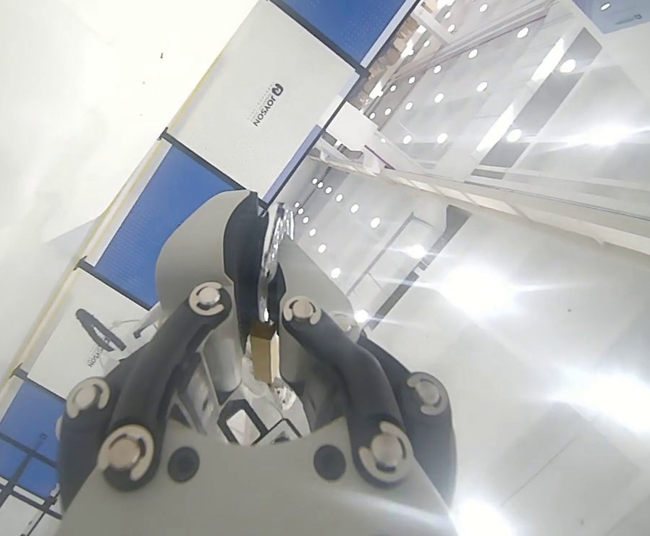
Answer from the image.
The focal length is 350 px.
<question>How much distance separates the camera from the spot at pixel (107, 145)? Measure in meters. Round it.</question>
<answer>0.40</answer>
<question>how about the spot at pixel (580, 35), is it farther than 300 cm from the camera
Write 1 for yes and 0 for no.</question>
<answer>1</answer>
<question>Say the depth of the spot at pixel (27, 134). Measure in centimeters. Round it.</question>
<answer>23</answer>
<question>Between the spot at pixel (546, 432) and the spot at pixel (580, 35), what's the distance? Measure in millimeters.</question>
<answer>4626</answer>
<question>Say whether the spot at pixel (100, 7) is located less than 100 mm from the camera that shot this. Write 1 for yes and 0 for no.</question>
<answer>0</answer>
